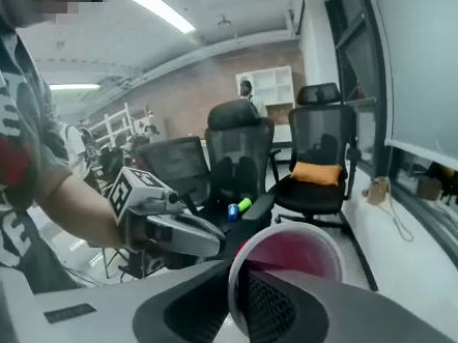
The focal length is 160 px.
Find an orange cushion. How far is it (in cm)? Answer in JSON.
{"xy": [321, 174], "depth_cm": 106.5}
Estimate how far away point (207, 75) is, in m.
2.780
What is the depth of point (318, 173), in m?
1.084
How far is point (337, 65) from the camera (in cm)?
151.9
